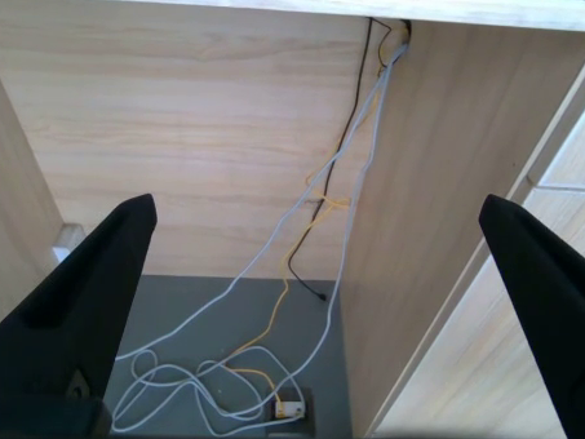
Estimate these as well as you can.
the point at 274,322 depth from viewpoint (centimeters) = 121.4
the point at 466,320 camera distance (centimeters) = 54.1
the point at 541,79 depth from viewpoint (centimeters) = 38.1
deeper object, the point at 110,100 vs the point at 156,273 = point at 156,273
the point at 286,253 z-depth (centimeters) = 122.8
the point at 38,209 camera range (centimeters) = 102.5
